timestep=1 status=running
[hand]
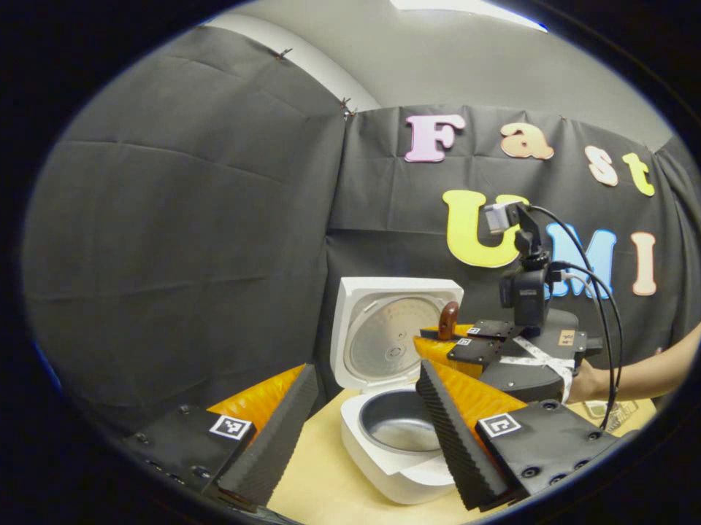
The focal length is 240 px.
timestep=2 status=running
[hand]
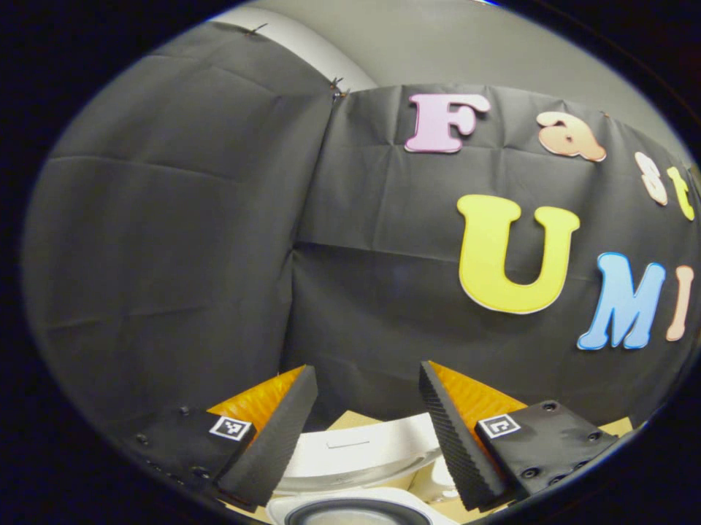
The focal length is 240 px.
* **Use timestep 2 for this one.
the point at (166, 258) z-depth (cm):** 44.5
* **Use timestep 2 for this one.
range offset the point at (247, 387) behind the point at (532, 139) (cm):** 16.3
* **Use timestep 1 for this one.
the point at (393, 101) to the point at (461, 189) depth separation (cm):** 124.6
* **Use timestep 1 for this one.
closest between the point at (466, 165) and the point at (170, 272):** point at (170, 272)
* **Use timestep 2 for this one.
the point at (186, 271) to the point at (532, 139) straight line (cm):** 109.9
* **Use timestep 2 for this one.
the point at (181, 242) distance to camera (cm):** 47.5
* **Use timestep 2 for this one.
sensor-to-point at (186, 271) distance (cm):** 49.3
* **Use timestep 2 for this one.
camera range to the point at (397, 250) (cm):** 63.7
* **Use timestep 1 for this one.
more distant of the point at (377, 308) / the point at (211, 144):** point at (211, 144)
